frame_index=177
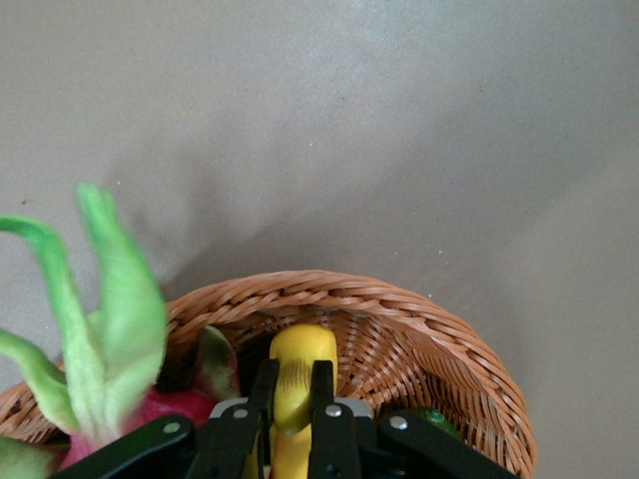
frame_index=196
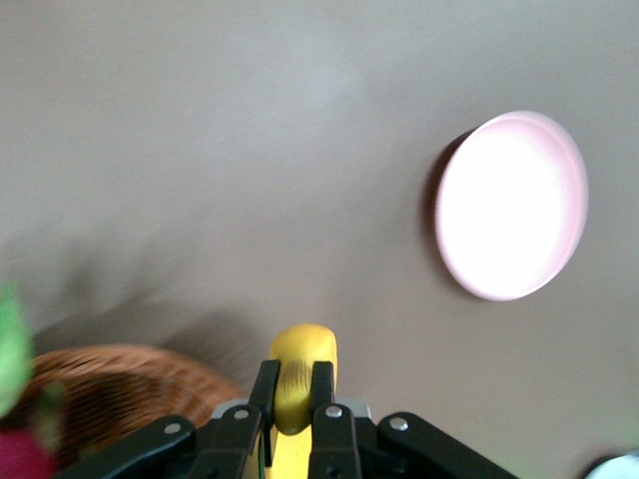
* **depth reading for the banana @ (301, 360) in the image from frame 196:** 157 mm
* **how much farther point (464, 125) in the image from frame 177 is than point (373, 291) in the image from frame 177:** 56 mm
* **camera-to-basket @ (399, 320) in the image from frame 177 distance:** 177 mm
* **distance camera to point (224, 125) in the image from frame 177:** 219 mm
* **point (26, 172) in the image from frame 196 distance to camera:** 285 mm
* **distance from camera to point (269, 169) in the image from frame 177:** 226 mm
